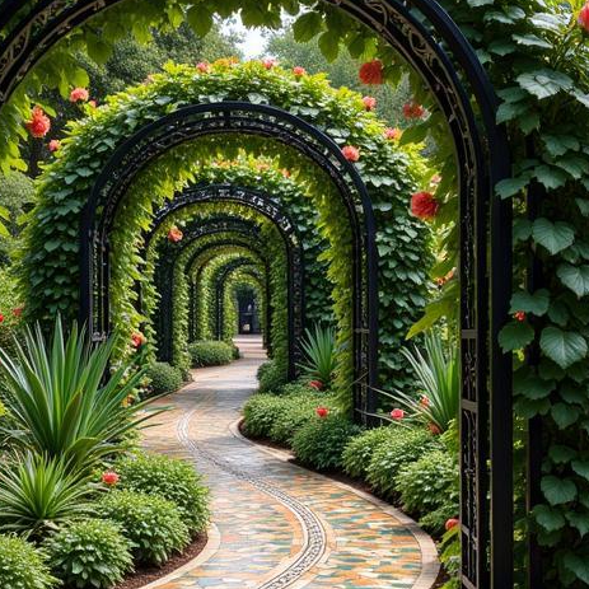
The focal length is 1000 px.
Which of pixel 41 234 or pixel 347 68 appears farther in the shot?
pixel 347 68

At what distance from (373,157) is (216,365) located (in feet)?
63.3

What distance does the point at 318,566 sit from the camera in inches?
242

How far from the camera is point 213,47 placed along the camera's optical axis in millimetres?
28515

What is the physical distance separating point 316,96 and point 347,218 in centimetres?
123

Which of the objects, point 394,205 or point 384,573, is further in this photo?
point 394,205

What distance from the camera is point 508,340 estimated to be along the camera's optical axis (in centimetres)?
363

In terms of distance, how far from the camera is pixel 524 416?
3690 millimetres

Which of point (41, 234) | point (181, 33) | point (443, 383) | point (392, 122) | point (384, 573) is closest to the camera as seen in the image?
point (384, 573)

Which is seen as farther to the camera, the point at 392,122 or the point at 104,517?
the point at 392,122

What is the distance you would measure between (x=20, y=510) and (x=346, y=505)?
10.9 feet

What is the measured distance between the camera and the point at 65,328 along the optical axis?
8.83 metres

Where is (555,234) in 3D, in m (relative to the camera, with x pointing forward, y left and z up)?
(3.63, -0.92, 0.21)

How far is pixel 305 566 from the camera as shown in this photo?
20.2ft

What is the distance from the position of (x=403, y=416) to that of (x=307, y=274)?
553 centimetres

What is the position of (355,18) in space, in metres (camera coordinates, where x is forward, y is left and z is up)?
(4.28, -0.25, 1.13)

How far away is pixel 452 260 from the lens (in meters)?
4.26

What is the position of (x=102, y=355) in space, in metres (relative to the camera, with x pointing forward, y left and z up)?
(6.33, 1.23, -0.39)

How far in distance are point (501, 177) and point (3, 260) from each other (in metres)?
14.8

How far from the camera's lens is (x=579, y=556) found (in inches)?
144

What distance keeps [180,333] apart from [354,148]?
1324cm

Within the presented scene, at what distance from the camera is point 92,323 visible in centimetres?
852

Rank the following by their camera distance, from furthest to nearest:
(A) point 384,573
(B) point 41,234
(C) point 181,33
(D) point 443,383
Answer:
(C) point 181,33, (B) point 41,234, (D) point 443,383, (A) point 384,573
